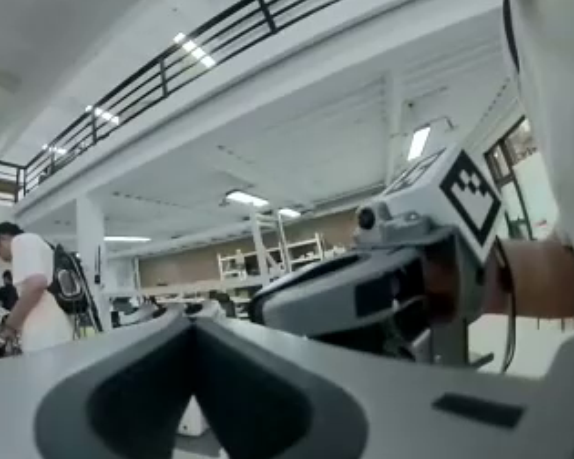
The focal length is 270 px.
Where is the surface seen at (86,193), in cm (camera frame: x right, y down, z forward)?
(-223.9, -35.1, 252.2)

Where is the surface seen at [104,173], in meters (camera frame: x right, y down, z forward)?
(-1.892, -0.555, 2.400)

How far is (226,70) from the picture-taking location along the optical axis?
1849mm

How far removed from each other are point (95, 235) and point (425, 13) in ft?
12.01

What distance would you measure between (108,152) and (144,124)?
0.59 meters

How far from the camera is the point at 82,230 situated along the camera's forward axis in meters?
2.52

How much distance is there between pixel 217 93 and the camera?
6.428 feet

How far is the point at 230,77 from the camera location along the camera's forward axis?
6.041ft

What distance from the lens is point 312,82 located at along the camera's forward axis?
1766mm

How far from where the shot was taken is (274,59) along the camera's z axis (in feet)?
5.80

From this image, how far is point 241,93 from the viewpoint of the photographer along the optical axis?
6.290 feet

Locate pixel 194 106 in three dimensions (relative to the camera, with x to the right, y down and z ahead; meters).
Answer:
(-0.730, -1.023, 2.024)

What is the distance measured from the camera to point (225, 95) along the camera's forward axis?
1953 mm

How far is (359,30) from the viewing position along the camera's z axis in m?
1.65
